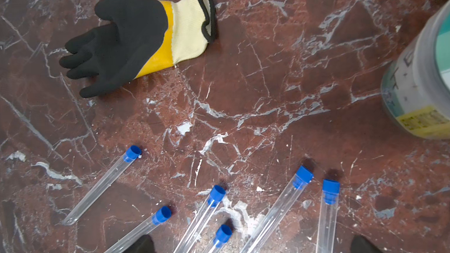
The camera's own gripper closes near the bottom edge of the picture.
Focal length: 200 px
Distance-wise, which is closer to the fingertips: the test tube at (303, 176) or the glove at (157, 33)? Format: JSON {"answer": "test tube"}
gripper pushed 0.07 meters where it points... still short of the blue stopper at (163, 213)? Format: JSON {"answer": true}
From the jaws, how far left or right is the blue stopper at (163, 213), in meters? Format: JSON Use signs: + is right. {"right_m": -0.107}
